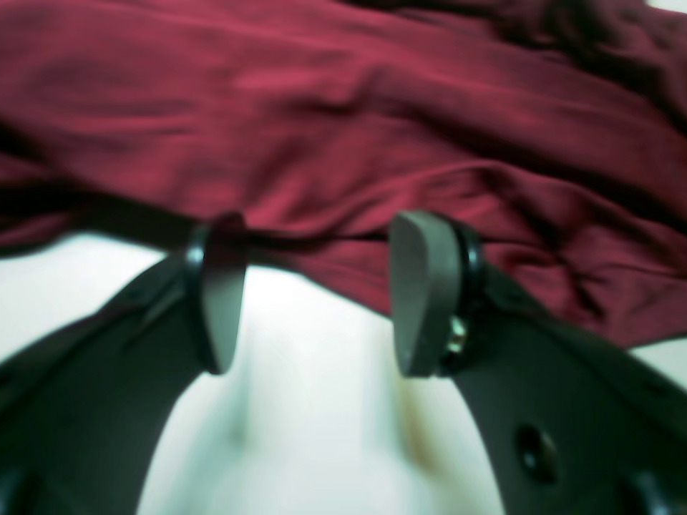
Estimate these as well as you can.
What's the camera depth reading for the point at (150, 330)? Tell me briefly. Roughly 7.1 cm from the viewpoint.
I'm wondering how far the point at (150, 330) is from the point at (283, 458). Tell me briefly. Straight line: 8.9 cm.
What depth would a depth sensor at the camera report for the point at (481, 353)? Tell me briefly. Estimated at 8.2 cm.
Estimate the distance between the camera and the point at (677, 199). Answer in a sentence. I'd estimate 19.1 cm.
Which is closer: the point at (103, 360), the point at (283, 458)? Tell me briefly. The point at (103, 360), by the look of it.
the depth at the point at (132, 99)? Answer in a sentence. It's 15.8 cm away.
